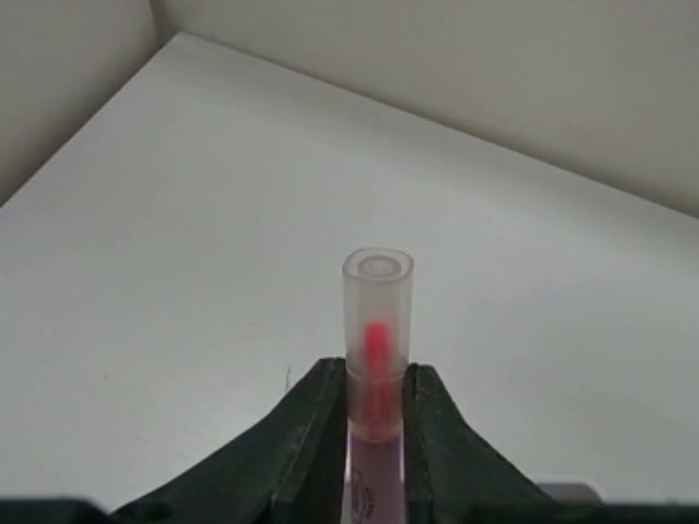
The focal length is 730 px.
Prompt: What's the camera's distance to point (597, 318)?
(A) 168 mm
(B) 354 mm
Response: (B)

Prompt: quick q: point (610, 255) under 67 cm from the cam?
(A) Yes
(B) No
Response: (A)

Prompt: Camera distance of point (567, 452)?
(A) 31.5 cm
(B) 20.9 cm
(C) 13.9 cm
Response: (A)

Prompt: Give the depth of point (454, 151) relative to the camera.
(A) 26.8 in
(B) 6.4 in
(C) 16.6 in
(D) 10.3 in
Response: (C)

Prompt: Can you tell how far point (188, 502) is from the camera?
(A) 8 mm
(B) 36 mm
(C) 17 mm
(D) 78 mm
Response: (D)

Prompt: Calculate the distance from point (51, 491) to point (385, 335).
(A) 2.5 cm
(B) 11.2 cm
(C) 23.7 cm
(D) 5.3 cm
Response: (C)

